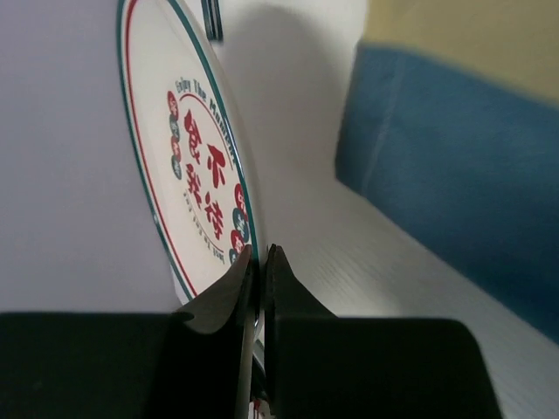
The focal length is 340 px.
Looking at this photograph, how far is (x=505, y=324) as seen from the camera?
0.404ft

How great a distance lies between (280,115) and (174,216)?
11.2 centimetres

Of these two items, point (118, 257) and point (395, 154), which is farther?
point (118, 257)

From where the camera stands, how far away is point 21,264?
0.510m

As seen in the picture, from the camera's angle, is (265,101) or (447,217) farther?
(265,101)

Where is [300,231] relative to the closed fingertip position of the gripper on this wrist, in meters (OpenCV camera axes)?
(0.020, -0.005, 0.077)

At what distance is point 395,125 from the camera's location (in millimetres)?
136

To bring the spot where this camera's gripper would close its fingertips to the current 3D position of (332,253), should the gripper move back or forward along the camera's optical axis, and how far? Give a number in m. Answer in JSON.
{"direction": "forward", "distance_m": 0.053}

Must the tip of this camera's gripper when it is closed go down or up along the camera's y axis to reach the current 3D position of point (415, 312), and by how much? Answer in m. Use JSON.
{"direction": "down", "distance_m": 0.029}

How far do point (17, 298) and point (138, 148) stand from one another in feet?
1.484

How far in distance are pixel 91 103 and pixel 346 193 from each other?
41.3 centimetres

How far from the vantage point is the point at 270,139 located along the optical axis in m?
0.222

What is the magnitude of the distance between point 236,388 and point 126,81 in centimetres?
22.2

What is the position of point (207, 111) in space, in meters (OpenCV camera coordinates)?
(-0.033, -0.048, 0.158)

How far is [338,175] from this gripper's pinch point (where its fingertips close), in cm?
5.8

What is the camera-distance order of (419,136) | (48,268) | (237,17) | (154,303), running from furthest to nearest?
(154,303), (48,268), (237,17), (419,136)

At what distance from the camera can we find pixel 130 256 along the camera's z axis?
611 mm

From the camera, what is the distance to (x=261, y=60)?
203 mm

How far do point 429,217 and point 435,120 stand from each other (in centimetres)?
3.8

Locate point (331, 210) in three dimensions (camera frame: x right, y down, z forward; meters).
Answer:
(0.029, -0.002, 0.190)

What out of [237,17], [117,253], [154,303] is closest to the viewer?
[237,17]

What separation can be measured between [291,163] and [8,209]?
0.452m

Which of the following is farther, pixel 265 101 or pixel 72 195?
pixel 72 195

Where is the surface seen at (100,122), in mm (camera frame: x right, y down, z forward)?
(-246, -126, 464)

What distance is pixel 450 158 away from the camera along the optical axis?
121 mm

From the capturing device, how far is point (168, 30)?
16.3cm

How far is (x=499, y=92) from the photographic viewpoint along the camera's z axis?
0.101 meters
